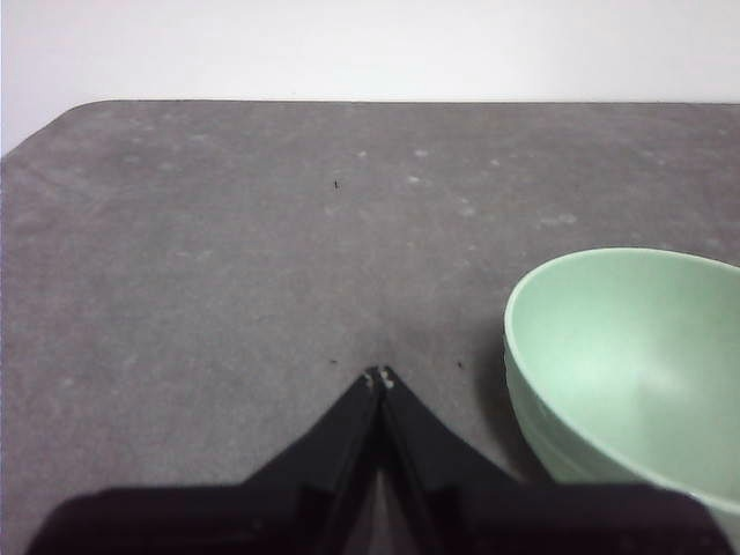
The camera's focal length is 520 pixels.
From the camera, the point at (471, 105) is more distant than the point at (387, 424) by 632 mm.
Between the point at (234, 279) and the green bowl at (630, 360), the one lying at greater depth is the point at (234, 279).
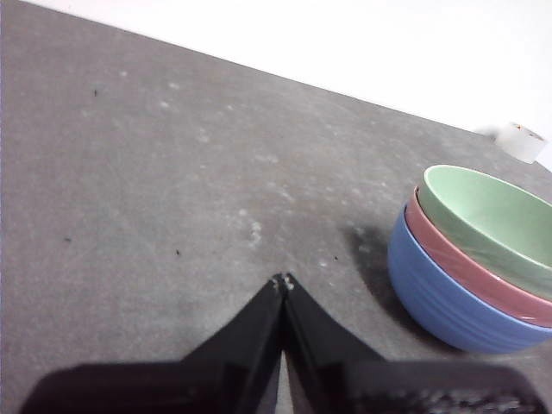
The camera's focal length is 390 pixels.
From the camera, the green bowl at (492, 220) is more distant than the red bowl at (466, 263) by 117 mm.
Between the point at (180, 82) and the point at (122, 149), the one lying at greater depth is the point at (180, 82).
